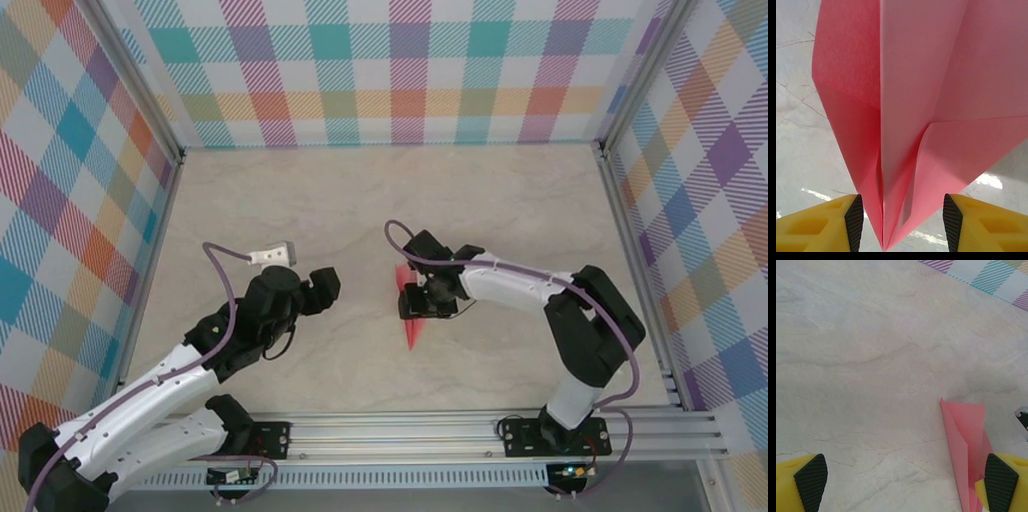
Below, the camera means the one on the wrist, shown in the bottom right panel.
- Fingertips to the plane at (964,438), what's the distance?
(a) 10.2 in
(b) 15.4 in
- (a) 10.2 in
